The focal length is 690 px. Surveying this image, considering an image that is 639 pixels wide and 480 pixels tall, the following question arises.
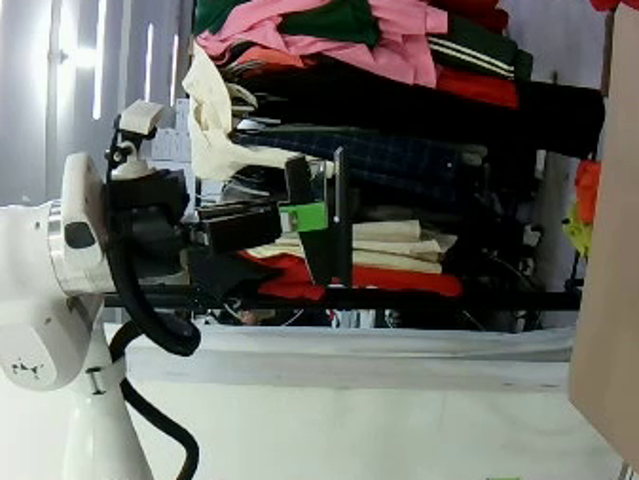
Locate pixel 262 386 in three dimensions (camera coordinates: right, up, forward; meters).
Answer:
(-0.125, -0.320, 1.488)

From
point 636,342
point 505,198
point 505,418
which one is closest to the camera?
point 636,342

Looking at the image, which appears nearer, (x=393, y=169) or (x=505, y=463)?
(x=505, y=463)

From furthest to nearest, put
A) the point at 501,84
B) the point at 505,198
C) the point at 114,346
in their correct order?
the point at 505,198
the point at 501,84
the point at 114,346

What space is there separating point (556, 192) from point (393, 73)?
1414mm

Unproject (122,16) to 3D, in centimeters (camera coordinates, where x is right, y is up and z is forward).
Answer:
(-148.8, 173.7, 495.4)

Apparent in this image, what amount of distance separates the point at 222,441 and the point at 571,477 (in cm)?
86.9

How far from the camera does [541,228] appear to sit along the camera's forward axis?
294.3cm

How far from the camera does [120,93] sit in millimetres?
5092

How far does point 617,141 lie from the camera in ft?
2.715

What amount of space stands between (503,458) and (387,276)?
2.179 ft

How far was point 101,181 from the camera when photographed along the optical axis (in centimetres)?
54.4

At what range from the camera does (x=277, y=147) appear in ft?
6.095

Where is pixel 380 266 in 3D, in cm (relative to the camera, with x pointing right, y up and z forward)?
(17.8, -7.6, 201.0)

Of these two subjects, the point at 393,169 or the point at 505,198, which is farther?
the point at 505,198

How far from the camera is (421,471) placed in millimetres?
1546

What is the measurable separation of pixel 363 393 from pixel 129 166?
1048mm

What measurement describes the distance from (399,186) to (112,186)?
138.9cm

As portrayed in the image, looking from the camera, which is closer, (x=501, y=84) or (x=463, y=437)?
(x=463, y=437)

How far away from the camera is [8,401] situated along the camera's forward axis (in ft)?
5.008

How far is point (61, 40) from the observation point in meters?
3.657

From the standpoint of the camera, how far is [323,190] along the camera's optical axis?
59.7 cm

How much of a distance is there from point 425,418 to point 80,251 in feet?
3.715
